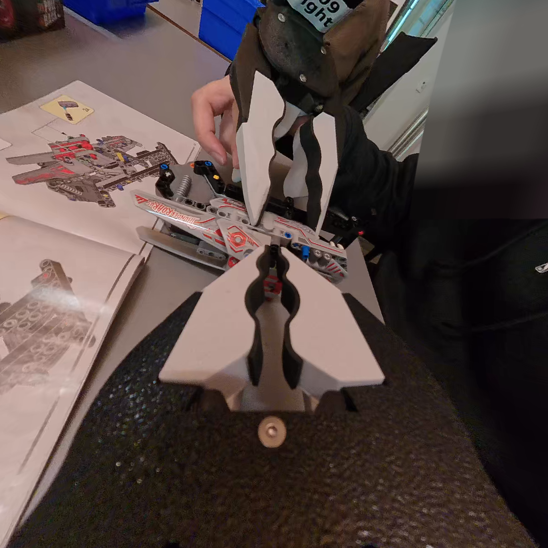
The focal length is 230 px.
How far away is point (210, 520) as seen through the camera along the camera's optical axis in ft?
0.128

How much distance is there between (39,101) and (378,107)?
13.598 ft

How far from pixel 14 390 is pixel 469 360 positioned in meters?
0.329

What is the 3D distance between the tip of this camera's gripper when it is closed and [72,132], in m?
0.206

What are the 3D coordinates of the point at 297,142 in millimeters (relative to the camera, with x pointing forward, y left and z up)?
(205, -21, 118)

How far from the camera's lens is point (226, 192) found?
18.4 centimetres

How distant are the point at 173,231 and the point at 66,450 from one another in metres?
0.136

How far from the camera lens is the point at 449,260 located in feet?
0.923

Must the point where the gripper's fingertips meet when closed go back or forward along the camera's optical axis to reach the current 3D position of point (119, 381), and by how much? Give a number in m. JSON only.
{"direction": "back", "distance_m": 0.089}

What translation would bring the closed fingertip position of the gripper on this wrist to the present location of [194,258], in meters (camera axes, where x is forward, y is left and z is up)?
(0.024, 0.061, -0.002)

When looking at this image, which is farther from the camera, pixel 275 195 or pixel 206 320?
pixel 275 195

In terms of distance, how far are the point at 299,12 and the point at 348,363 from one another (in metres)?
0.242

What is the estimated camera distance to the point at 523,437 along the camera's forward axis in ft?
0.581

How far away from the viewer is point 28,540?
0.130 feet

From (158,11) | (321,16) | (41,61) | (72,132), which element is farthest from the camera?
(158,11)

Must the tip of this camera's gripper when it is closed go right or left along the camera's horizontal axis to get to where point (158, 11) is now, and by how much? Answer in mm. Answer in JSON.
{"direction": "left", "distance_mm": 240}

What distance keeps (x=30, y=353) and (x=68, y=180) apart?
0.129 meters

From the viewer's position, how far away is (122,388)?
6.2cm

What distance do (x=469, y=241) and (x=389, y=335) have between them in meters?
0.276

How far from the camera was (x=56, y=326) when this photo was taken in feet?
0.362

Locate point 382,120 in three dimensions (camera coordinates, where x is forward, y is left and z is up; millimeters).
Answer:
(3369, -1591, 2244)

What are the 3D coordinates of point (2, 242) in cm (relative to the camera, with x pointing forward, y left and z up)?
(11.3, 13.3, 1.6)

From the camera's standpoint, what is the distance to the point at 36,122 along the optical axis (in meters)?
0.184

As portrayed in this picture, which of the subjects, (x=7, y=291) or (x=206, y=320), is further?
(x=7, y=291)

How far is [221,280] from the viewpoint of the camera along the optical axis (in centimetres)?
10.6

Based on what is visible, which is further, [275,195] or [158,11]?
[158,11]

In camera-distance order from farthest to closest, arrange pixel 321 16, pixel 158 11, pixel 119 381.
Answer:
pixel 158 11 > pixel 321 16 > pixel 119 381
